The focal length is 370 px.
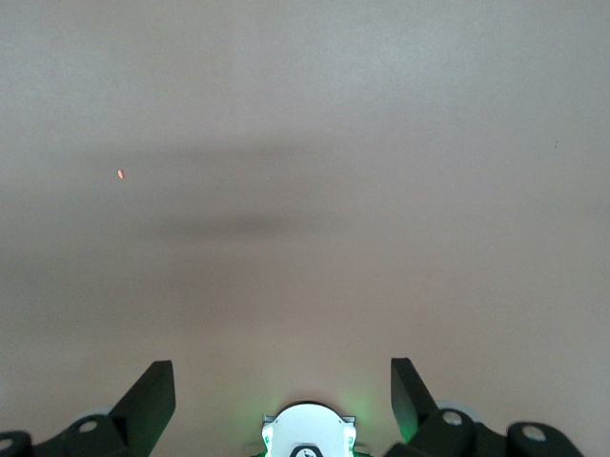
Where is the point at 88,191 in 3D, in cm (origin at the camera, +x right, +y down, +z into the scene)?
(-35.8, -6.2, 59.7)

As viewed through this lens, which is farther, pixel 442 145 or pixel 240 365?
pixel 240 365

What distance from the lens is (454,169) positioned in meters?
0.560

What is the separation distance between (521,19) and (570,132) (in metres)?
0.177

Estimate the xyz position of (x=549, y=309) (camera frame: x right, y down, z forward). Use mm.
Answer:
(421, 139, 635)

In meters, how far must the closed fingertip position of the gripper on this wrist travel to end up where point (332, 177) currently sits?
0.435

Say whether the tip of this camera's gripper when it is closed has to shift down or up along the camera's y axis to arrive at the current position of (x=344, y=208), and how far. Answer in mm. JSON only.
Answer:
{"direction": "up", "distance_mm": 95}

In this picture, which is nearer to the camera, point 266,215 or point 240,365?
point 266,215

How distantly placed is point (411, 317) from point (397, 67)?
41.2 centimetres

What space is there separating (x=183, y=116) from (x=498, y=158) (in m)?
0.476

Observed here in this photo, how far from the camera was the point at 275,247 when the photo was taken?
616 millimetres

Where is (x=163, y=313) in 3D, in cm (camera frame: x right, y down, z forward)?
(-26.3, 15.3, 67.2)

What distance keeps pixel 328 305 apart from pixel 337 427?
0.847 ft

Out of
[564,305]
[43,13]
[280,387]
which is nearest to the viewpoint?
[43,13]

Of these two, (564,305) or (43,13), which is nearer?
(43,13)

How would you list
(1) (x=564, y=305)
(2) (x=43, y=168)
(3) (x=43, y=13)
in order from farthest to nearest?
(1) (x=564, y=305) > (2) (x=43, y=168) > (3) (x=43, y=13)

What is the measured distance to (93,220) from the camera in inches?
24.16

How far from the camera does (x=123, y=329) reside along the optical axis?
2.258 feet

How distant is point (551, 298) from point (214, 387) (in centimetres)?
64.0

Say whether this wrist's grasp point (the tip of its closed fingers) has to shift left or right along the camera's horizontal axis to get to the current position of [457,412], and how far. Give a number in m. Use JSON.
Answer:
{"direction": "right", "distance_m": 0.054}

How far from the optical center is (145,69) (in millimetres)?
529

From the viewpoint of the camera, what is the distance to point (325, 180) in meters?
0.574

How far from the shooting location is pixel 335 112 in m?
0.538

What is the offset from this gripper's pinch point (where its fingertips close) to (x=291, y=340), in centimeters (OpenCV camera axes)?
(-1.9, 14.4, 51.6)

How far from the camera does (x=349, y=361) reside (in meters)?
0.692

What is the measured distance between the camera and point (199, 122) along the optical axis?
552mm

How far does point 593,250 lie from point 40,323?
0.985 m
